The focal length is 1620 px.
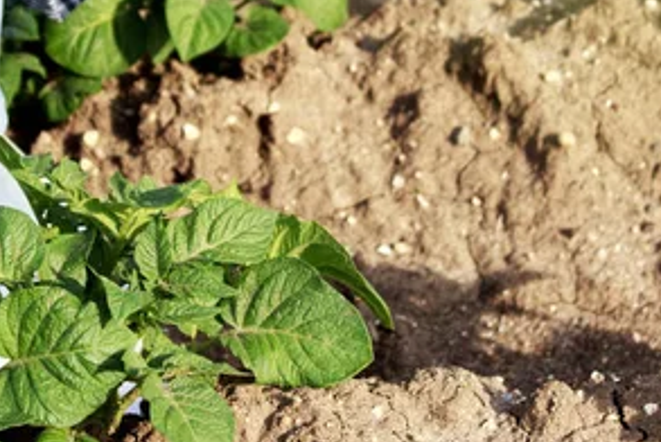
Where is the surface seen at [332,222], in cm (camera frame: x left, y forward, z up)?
(0, 259, 0)

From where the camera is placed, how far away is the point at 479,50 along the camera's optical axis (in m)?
2.69

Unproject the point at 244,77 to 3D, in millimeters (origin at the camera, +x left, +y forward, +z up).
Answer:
(147, 2776, 246)

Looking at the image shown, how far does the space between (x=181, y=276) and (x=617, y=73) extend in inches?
44.2

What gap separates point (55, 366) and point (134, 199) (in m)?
0.23

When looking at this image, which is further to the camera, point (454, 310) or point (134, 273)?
point (454, 310)

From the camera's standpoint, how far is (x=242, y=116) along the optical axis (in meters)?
2.70

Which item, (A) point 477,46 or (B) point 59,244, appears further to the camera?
(A) point 477,46

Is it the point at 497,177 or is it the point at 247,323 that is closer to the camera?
the point at 247,323

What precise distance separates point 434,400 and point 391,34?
3.32 feet

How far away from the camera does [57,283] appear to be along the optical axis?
1778 mm

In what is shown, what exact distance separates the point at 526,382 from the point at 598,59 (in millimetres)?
685

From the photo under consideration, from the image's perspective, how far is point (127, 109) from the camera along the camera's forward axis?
9.12 feet

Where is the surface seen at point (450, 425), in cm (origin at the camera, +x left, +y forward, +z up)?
(-14, 197, -24)

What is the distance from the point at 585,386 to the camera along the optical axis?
6.73 ft

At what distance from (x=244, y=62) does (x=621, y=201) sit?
0.69 m

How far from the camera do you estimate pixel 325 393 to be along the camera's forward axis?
2.01m

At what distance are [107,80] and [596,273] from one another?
36.2 inches

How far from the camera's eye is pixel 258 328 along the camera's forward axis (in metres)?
1.82

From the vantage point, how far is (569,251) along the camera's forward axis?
2.49 metres

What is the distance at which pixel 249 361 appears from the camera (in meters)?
1.79
